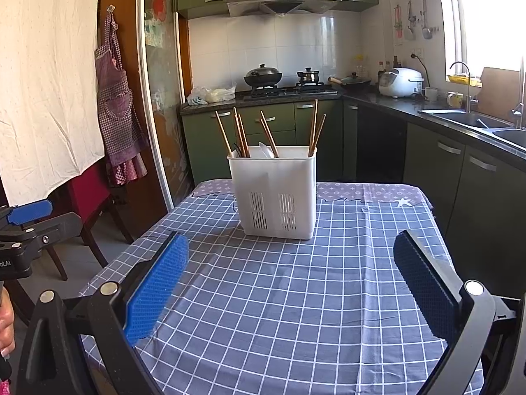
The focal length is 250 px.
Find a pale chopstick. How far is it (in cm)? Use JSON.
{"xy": [313, 143], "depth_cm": 42.9}
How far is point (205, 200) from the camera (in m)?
0.616
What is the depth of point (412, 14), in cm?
156.1
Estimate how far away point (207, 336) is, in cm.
25.9
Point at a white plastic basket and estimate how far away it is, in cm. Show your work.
Position in the image: (274, 190)
Edge pixels: (234, 192), (316, 193)
Apparent size = √((316 − 234)² + (193 − 192)²) = 82 px
True size ≈ 14.1 cm
Depth = focal length × true size / apparent size = 250 × 14.1 / 82 = 43.0 cm
